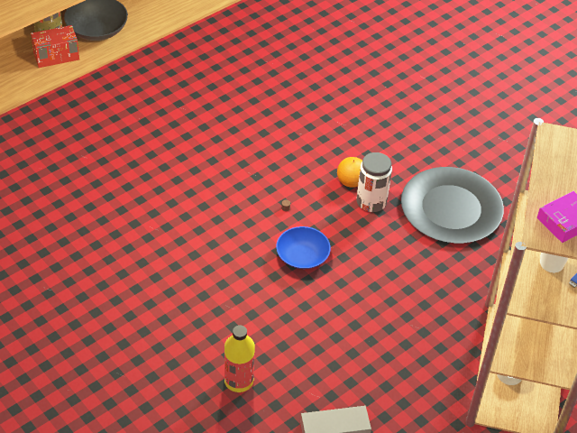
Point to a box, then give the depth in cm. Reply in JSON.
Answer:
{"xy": [561, 216], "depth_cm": 220.4}

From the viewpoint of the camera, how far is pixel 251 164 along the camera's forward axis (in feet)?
10.266

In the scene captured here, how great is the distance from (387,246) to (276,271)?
0.284 meters

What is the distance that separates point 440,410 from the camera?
8.721ft

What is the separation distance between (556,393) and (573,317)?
1.340ft

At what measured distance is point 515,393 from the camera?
2688 millimetres

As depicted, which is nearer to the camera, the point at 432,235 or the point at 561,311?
the point at 561,311

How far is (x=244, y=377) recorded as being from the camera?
2630mm

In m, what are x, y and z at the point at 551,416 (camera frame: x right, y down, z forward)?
(0.574, 0.437, 2.653)

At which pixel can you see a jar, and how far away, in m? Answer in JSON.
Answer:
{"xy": [374, 182], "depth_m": 2.950}

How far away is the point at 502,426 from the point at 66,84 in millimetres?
1500

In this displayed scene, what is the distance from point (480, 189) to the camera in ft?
10.134

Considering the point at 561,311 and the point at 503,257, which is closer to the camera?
the point at 561,311

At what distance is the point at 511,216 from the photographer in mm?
2612

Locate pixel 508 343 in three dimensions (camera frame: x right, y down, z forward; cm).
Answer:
(45.9, 26.5, 253.5)

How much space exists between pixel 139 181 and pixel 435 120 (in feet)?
2.670

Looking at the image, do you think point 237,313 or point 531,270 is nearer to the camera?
point 531,270

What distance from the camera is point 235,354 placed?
2.570 meters

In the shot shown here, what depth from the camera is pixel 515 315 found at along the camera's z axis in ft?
7.674
